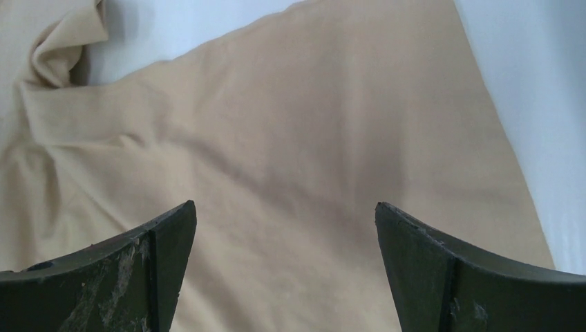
For this image, determine the depth of the surface at (x=358, y=258). Report lengths in cm.
20.3cm
does the surface at (x=540, y=79) sit closer to the lens than the surface at (x=417, y=272) does
Answer yes or no.
no
Figure out whether the surface at (x=166, y=20) or the surface at (x=297, y=178) is nearer the camera.
the surface at (x=297, y=178)
camera to the surface at (x=347, y=319) distance pls
Report lengths in cm.
20.4cm
Distance of the surface at (x=417, y=272) relative to the surface at (x=347, y=319), in cm?
12.4cm
